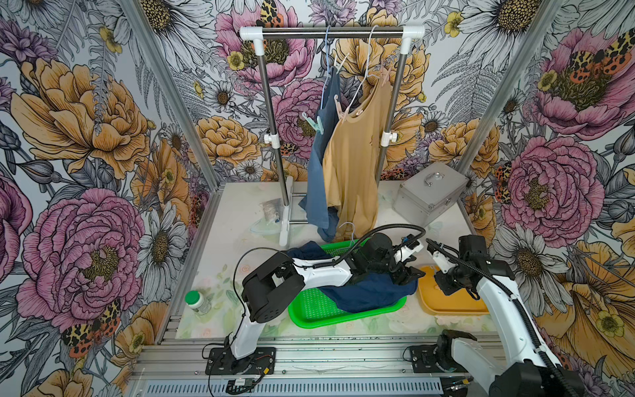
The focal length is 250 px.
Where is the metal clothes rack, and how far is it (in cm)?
(408, 34), 59.9 cm
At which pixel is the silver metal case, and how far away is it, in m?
(422, 199), 0.971 m
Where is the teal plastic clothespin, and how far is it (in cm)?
(317, 126), 63.2 cm
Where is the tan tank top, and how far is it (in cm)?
(354, 140), 69.6 cm
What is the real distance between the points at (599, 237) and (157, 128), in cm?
131.4
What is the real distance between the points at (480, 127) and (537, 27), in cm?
34.6
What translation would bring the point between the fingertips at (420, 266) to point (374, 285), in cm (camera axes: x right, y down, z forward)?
-13.8, 6.5, 2.7
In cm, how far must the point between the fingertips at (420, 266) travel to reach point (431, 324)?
21.4
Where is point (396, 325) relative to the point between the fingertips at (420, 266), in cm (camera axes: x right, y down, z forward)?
-6.3, 20.2, 4.3
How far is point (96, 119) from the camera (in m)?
0.621
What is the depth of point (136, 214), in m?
0.761
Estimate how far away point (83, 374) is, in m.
0.591
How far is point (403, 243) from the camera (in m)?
0.692
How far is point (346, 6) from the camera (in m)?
0.746
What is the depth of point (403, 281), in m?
0.727
